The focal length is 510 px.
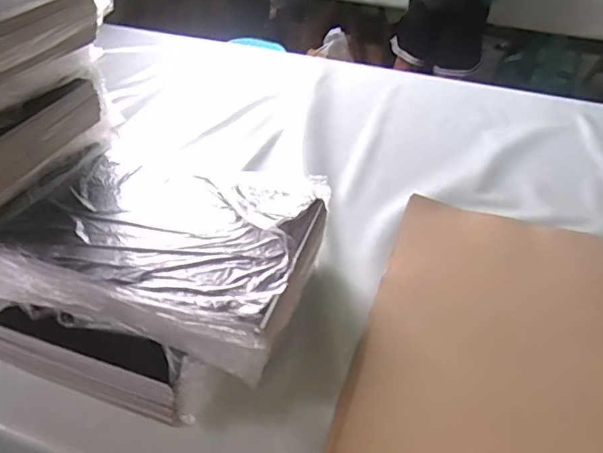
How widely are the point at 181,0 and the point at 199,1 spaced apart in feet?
0.49

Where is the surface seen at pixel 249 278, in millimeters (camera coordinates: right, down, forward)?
(-62, 62, 609)

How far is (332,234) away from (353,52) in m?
1.81

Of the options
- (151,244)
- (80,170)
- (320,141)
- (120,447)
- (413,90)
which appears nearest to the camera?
(120,447)

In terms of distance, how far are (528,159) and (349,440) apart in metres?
0.71

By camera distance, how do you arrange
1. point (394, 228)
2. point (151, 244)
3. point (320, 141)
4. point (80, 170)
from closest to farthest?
point (151, 244) < point (80, 170) < point (394, 228) < point (320, 141)

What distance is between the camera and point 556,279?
0.78 meters

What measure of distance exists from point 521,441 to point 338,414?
306 mm

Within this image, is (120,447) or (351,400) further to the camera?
(351,400)

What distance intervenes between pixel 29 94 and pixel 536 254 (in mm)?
757

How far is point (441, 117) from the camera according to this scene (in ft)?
3.75

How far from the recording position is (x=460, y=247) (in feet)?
2.57

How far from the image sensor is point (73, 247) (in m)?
0.63

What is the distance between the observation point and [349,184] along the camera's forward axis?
3.142 ft

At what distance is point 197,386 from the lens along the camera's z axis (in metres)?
0.57

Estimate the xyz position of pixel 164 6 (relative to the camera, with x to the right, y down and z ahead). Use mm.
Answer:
(-568, -910, 2110)

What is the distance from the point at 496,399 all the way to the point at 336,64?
3.047 ft

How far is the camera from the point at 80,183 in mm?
731

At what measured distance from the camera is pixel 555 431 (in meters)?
0.75

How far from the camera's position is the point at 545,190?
3.172 feet

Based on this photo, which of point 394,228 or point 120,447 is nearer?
point 120,447

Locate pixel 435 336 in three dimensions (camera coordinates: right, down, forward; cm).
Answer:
(20.3, 16.7, 78.4)

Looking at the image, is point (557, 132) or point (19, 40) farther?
point (557, 132)
